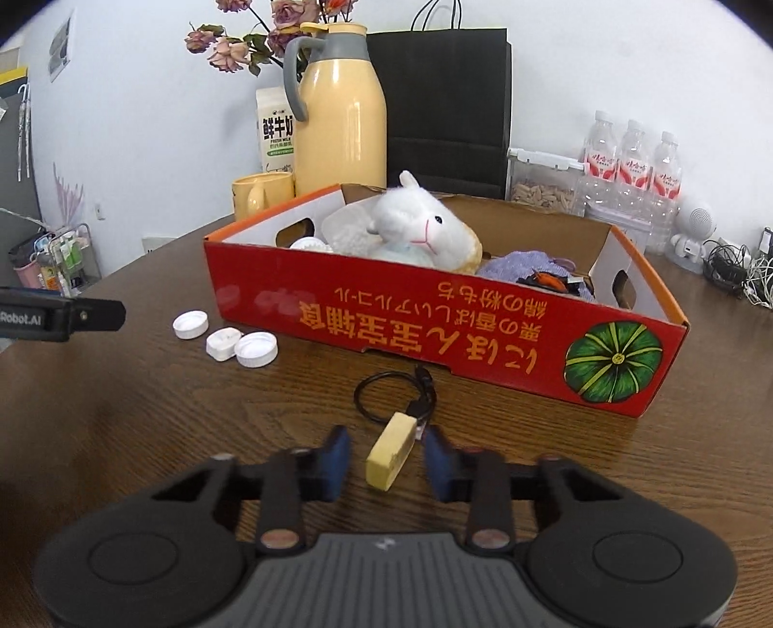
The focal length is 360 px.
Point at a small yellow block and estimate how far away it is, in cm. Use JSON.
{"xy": [387, 456], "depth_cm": 14.8}
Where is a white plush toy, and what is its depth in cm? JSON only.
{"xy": [420, 232], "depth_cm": 22.3}
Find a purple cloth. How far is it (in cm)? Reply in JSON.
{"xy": [519, 264], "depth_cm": 28.9}
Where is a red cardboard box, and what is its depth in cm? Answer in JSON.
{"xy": [608, 354], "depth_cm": 17.2}
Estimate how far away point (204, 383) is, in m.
0.21
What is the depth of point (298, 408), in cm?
19.9
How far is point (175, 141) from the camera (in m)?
0.81
